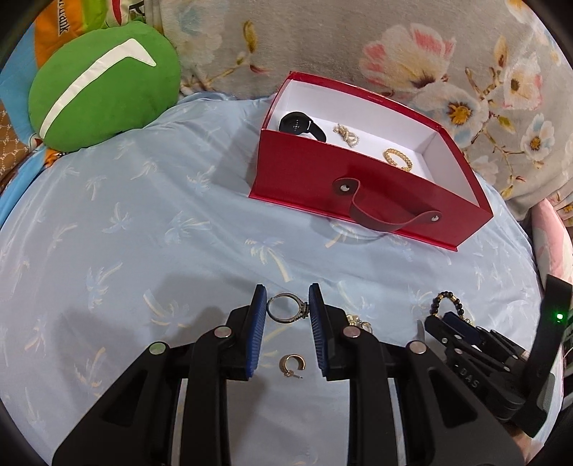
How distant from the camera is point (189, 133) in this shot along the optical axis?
0.300m

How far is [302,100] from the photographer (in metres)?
0.362

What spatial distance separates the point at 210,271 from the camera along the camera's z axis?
0.182 m

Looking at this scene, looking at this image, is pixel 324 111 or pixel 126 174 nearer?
pixel 126 174

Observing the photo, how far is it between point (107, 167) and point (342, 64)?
451mm

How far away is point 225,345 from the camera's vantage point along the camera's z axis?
72mm

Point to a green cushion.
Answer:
(104,82)

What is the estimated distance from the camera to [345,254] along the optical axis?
226 mm

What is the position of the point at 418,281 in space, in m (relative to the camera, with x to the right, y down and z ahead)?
(0.154, 0.057, 0.221)

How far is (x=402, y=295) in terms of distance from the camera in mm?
206

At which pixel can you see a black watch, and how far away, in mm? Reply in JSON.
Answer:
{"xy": [301, 123], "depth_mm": 318}

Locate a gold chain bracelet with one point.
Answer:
(398, 159)

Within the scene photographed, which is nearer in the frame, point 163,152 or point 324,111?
point 163,152

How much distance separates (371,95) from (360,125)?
7.0 cm

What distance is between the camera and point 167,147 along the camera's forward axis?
11.09 inches

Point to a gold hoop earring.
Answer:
[292,364]

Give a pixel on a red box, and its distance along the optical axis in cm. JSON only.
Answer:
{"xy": [304, 179], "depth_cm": 22.4}

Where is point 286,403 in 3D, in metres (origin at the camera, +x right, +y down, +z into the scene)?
(0.000, 0.124, 0.126)

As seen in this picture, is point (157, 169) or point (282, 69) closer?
point (157, 169)

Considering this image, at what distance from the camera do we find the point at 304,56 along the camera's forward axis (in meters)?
0.326

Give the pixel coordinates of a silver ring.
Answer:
[286, 308]

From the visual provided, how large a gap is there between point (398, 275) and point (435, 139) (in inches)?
13.07

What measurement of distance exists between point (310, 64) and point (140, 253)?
16.94 inches
